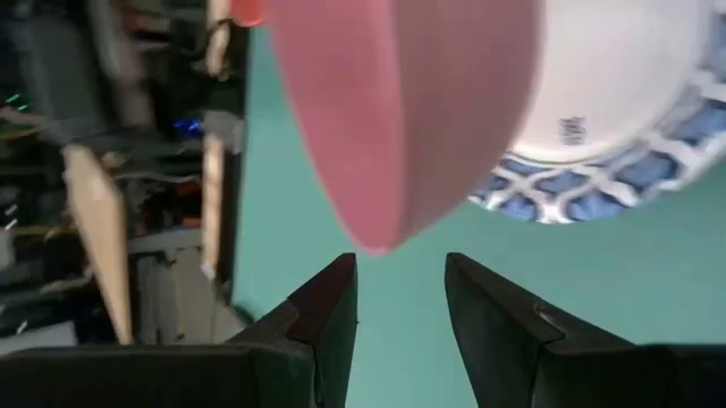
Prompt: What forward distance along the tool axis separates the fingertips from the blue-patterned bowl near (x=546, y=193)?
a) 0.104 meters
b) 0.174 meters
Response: a

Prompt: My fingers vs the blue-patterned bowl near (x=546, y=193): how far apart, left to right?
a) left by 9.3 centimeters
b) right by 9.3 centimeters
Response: b

